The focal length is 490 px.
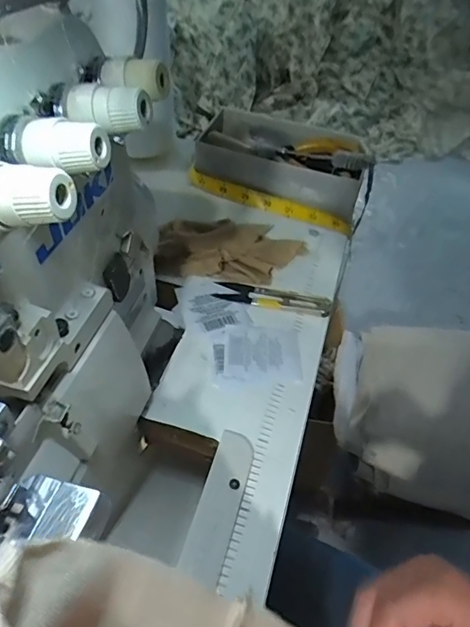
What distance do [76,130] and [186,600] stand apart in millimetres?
196

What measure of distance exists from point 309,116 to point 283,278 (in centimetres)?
201.0

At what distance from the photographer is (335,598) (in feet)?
1.386

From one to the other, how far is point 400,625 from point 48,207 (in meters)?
0.272

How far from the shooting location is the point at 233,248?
0.452m

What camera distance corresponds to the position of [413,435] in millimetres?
818

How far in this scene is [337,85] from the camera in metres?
2.316

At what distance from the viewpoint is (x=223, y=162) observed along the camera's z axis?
1.707 ft

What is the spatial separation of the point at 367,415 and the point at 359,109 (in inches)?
77.07

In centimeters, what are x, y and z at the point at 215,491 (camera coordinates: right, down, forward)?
(-1.2, 11.2, 30.6)

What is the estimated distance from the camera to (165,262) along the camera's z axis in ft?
1.421

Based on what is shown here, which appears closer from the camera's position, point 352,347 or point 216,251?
point 216,251

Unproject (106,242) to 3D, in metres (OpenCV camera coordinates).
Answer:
(-0.077, -0.043, 0.294)

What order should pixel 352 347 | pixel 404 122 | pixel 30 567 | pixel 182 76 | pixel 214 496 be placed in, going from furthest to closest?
pixel 404 122 > pixel 182 76 > pixel 352 347 > pixel 214 496 > pixel 30 567

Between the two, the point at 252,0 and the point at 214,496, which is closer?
the point at 214,496

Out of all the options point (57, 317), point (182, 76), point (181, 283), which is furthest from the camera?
point (182, 76)

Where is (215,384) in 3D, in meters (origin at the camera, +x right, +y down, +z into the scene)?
(-0.014, 0.053, 0.361)

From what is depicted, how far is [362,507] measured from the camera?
3.456 ft

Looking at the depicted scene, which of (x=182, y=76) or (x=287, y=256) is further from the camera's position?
(x=182, y=76)

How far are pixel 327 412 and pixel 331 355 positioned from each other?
132 millimetres

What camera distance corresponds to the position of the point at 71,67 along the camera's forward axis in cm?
22.2

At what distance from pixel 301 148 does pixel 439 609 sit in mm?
485

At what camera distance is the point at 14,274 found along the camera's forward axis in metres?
0.214
